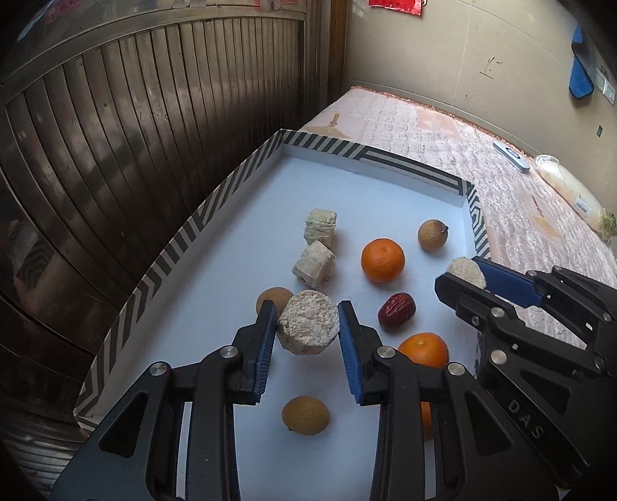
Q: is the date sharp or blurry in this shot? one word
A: Sharp
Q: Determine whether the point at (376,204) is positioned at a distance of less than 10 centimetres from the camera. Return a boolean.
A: False
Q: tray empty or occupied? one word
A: Occupied
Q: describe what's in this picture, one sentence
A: A black gripper with blue-lined fingers is over a white tray with a black-and-white patterned rim, with a pale chunky piece between its fingers and orange fruits, small brown round items, a dark red date and pale blocks in the tray.
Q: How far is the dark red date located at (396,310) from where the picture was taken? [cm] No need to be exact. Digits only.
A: 14
